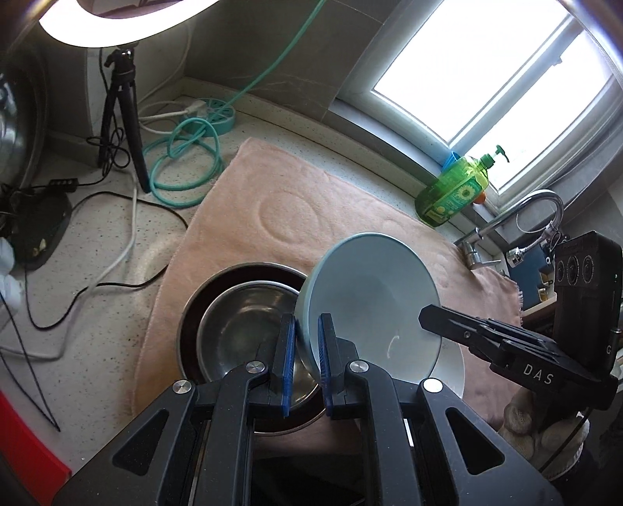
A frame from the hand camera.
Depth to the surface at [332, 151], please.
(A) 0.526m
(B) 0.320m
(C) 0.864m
A

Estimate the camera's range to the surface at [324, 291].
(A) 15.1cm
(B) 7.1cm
A

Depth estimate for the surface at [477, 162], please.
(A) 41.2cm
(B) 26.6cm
A

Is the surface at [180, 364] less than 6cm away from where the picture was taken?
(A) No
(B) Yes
A

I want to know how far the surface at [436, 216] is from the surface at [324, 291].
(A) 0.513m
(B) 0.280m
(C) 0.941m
A

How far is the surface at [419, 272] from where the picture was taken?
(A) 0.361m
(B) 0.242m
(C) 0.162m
C

